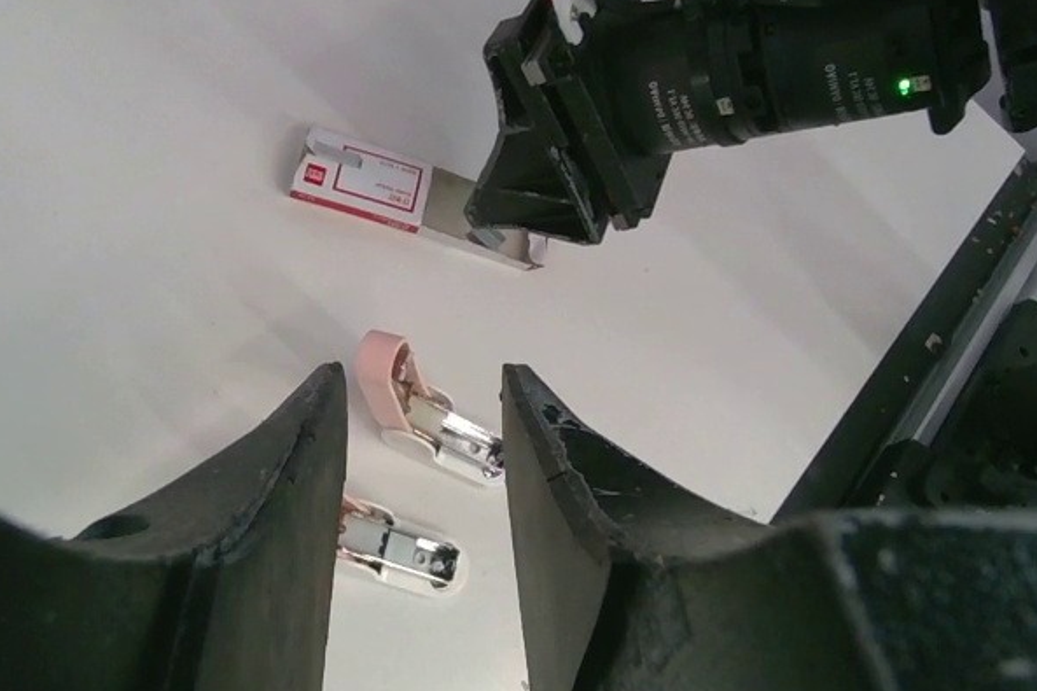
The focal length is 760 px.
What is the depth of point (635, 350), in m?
0.410
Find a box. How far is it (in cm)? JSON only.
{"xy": [359, 179], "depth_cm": 38.1}
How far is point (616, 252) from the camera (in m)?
0.432
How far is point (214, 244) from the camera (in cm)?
36.1
